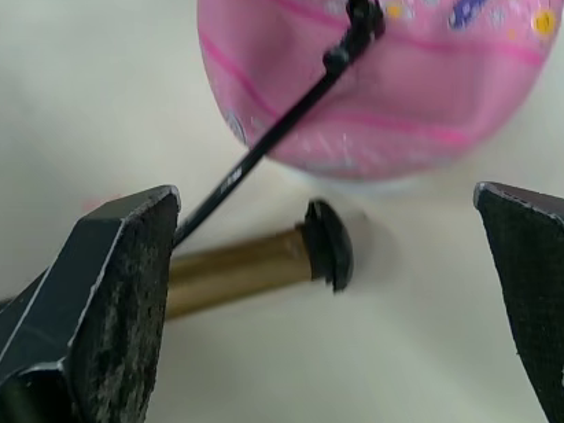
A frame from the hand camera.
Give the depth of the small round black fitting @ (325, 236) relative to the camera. Approx. 25.1 centimetres.
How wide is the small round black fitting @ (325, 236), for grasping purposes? Approx. 2.0 centimetres.
